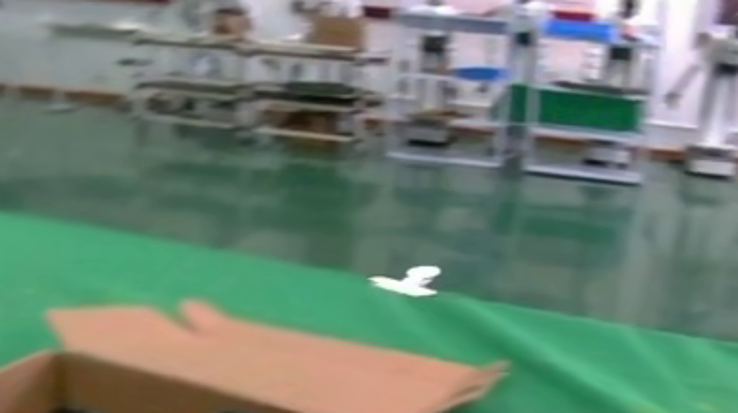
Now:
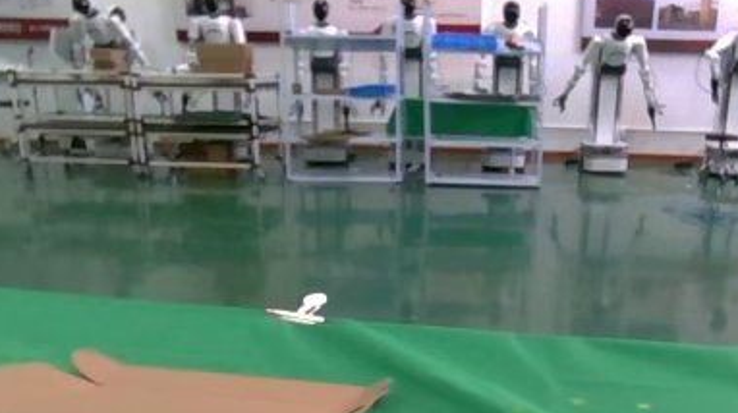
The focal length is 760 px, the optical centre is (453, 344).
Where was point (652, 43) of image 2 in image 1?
out of view
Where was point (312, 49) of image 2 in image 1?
[423, 27]
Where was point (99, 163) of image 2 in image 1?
[207, 125]
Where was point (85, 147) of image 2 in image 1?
[196, 109]
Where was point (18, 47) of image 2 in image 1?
[143, 8]
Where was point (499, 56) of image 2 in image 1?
[612, 47]
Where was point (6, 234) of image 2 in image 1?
[116, 186]
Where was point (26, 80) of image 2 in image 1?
[147, 40]
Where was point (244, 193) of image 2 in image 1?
[343, 166]
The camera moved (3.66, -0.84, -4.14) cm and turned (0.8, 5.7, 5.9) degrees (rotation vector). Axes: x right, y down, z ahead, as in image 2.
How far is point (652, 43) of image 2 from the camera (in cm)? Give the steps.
Match in image 1: out of view, so can't triangulate
Estimated depth ≈ 556.4 cm
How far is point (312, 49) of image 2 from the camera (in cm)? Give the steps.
Match in image 1: (423, 27)
Lens distortion: small
Without the rotation = (423, 27) rotated by (-0.8, -5.7, -5.9) degrees = (315, 45)
Disparity in y = 45 - 49 = -4 px, too small to triangulate
Estimated depth ≈ 513.9 cm
